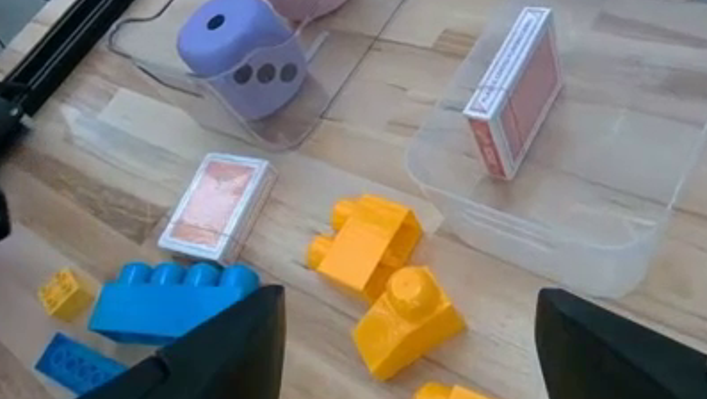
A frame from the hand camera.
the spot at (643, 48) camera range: 0.408 metres
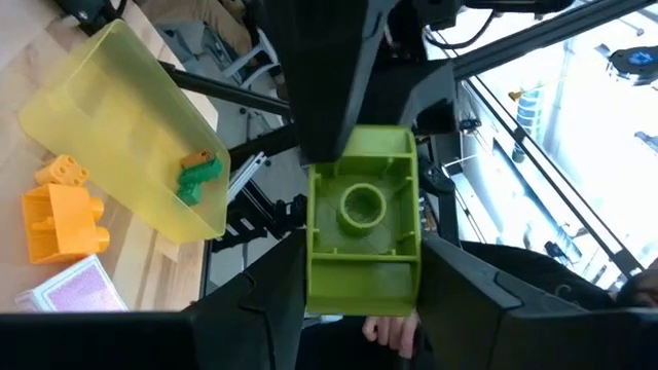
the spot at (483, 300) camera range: 0.062 metres
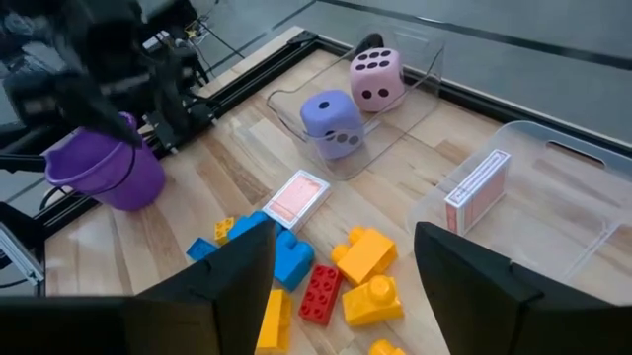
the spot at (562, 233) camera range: 0.352 metres
